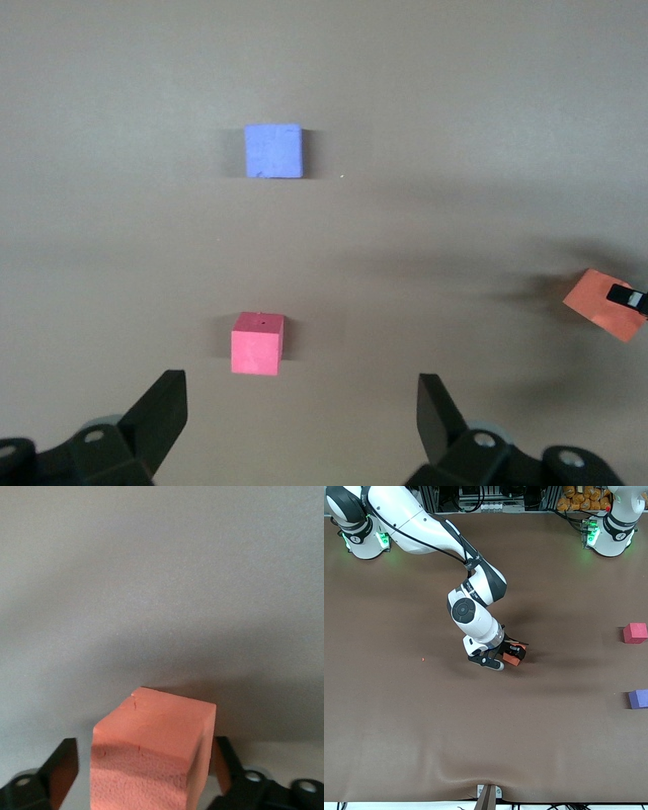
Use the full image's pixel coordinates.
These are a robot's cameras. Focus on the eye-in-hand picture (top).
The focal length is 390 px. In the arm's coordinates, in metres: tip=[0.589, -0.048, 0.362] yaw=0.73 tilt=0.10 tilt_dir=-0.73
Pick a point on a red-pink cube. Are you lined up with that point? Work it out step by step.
Red-pink cube: at (256, 344)
Going straight down, the gripper lands at: (316, 242)
Offset right in the image: about -0.078 m
Offset up in the image: about -0.121 m
Image right, in the arm's axes = (cos(yaw), sin(yaw)) = (cos(0.73), sin(0.73)) = (0.745, 0.667)
Image up, in the arm's axes = (-sin(yaw), cos(yaw)) = (-0.667, 0.745)
Move = offset right * image right + offset up * image up = -0.078 * (0.745, 0.667) + (-0.121) * (-0.667, 0.745) = (0.023, -0.142) m
Target = tip + move = (0.589, -0.048) + (0.023, -0.142) = (0.612, -0.190) m
Distance to move = sqrt(0.023^2 + (-0.142)^2) = 0.144 m
Lined up (within 0.02 m)? 0.144 >= 0.02, so no
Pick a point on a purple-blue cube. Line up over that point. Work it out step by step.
Purple-blue cube: at (272, 152)
Going straight down, the gripper lands at: (316, 242)
Offset right in the image: about -0.045 m
Offset up in the image: about 0.116 m
Image right, in the arm's axes = (cos(yaw), sin(yaw)) = (cos(0.73), sin(0.73)) = (0.745, 0.667)
Image up, in the arm's axes = (-sin(yaw), cos(yaw)) = (-0.667, 0.745)
Move = offset right * image right + offset up * image up = -0.045 * (0.745, 0.667) + 0.116 * (-0.667, 0.745) = (-0.111, 0.056) m
Target = tip + move = (0.589, -0.048) + (-0.111, 0.056) = (0.478, 0.008) m
Distance to move = sqrt((-0.111)^2 + 0.056^2) = 0.124 m
Already lined up (within 0.02 m)? 0.124 >= 0.02, so no
